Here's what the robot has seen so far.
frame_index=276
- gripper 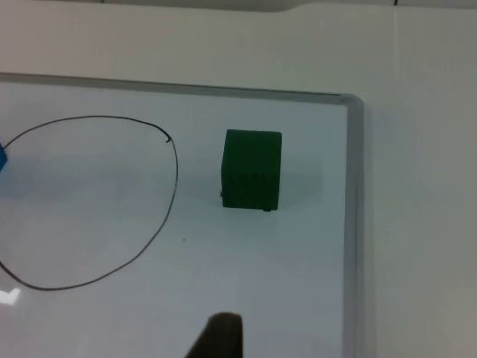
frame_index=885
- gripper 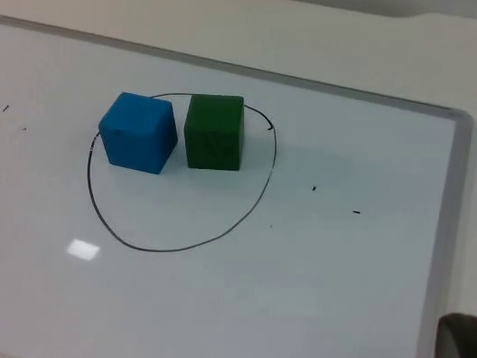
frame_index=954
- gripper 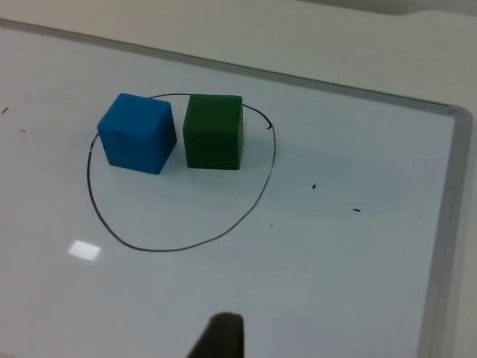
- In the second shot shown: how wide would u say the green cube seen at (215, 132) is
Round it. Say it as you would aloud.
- Five centimetres.
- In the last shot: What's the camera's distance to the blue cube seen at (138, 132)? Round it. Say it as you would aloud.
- Forty-eight centimetres.
